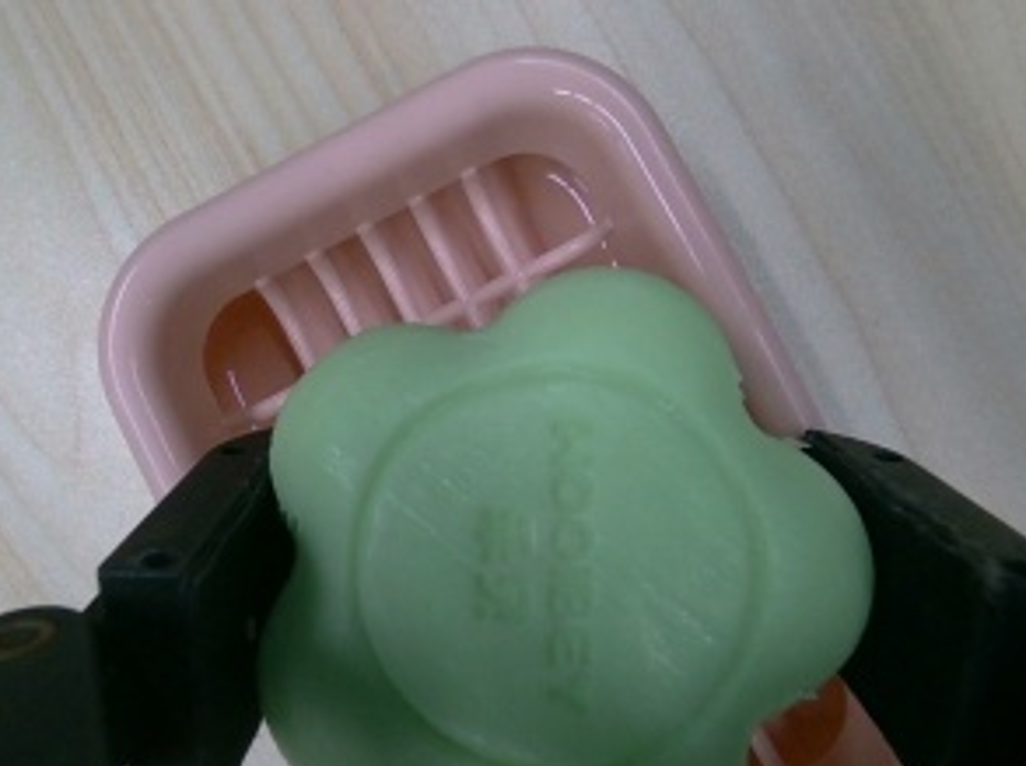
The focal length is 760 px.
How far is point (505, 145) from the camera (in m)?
0.10
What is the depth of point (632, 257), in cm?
10.6
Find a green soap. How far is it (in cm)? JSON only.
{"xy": [579, 592], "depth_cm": 6.8}
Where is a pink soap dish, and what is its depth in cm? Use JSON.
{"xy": [505, 183], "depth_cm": 11.1}
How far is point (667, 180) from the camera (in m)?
0.10
